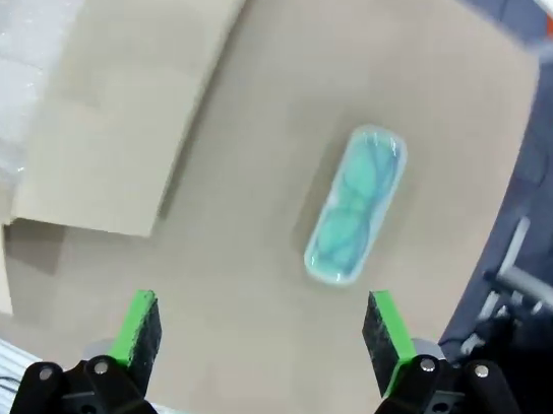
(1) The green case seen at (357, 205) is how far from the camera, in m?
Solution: About 0.355 metres from the camera.
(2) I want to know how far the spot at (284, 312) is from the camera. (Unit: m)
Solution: 0.389 metres.
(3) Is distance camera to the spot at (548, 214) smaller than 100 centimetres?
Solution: Nope
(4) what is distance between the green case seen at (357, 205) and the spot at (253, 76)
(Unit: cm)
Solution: Approximately 16.1 centimetres.
